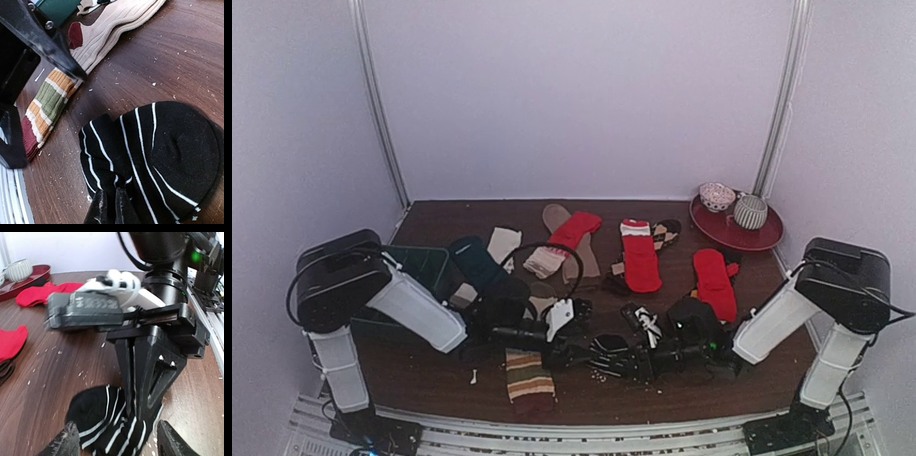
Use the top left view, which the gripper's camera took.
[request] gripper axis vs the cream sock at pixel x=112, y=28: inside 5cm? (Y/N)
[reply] N.
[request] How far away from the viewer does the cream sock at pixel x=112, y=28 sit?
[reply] Approximately 16.8cm.
